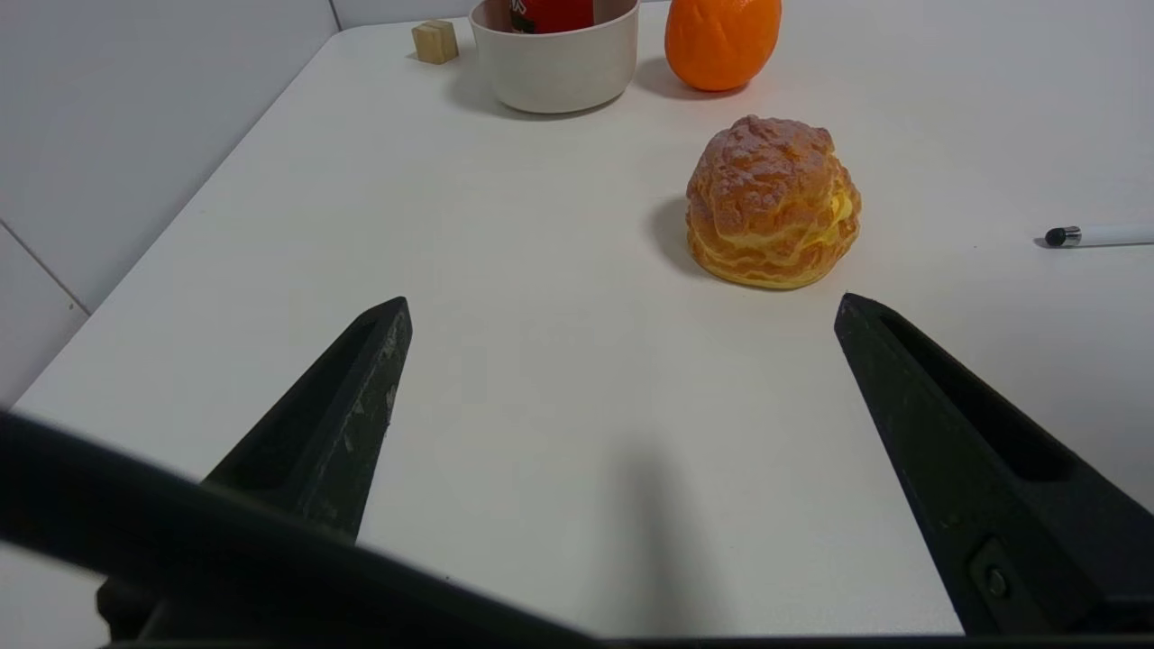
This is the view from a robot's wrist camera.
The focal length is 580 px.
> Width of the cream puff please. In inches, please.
2.8 inches
